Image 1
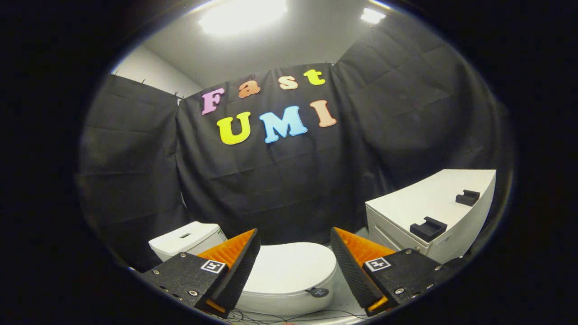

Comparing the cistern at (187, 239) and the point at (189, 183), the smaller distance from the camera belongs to the cistern at (187, 239).
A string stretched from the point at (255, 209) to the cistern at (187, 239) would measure 72.2 centimetres.
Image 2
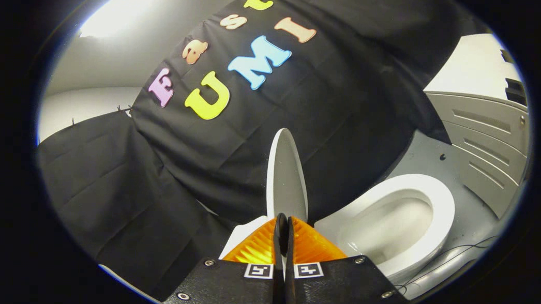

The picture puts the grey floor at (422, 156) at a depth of 86.4 centimetres.
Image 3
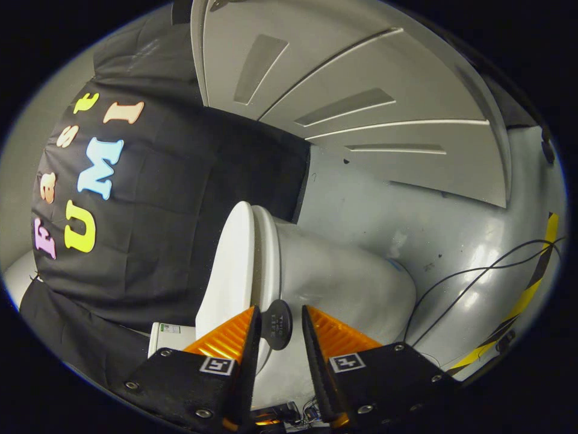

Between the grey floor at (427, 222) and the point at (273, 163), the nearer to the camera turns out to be the grey floor at (427, 222).
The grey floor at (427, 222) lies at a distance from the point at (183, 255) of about 112.2 centimetres.
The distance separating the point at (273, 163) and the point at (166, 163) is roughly 61.8 centimetres.
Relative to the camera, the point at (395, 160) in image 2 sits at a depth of 105.8 centimetres.
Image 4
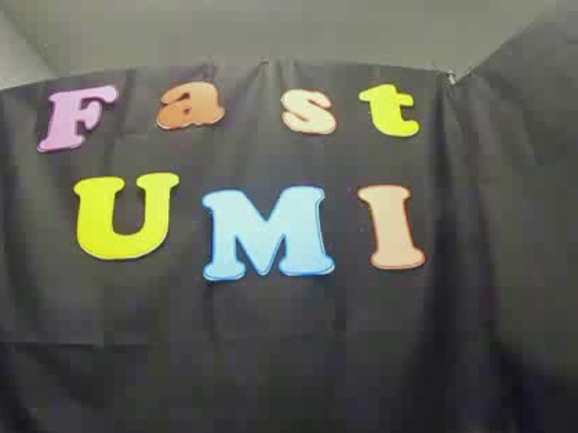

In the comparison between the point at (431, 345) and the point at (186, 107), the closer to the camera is the point at (431, 345).
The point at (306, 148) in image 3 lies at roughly 124.8 centimetres from the camera.
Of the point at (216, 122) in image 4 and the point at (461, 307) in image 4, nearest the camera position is the point at (461, 307) in image 4.
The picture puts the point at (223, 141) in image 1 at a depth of 113.2 centimetres.
